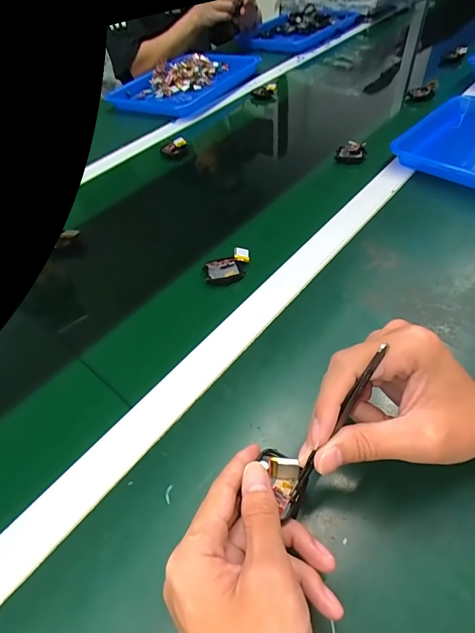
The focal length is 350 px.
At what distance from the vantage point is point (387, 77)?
4.356 ft

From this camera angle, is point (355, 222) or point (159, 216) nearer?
point (355, 222)

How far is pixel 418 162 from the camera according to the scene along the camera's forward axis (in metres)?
0.50

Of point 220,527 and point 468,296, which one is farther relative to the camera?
point 468,296

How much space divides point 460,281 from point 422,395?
0.771ft

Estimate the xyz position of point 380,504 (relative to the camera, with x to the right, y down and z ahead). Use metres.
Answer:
(0.103, 0.136, 0.254)

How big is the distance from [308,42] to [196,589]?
126.9 cm

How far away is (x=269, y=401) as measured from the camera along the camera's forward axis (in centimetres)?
31.4

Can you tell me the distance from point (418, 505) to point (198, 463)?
0.17m

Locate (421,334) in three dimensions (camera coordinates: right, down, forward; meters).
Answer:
(0.107, 0.010, 0.206)

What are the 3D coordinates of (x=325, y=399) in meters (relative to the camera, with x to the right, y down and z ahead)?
(0.051, 0.048, 0.205)

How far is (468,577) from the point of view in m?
0.22

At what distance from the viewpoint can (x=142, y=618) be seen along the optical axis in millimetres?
225

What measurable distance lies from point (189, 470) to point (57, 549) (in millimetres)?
104

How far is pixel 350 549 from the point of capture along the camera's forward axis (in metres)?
0.24

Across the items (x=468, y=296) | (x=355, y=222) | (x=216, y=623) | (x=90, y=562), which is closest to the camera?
(x=216, y=623)

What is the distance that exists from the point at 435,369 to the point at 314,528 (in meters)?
0.14

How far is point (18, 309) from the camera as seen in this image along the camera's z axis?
3.190 feet

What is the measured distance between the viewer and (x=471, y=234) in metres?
0.44

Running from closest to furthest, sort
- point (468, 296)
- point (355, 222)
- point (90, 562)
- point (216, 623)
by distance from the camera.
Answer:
point (216, 623), point (90, 562), point (468, 296), point (355, 222)

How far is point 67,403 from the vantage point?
0.50 m

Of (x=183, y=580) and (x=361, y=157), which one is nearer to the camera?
(x=183, y=580)

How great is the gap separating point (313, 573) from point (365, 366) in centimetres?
12.3
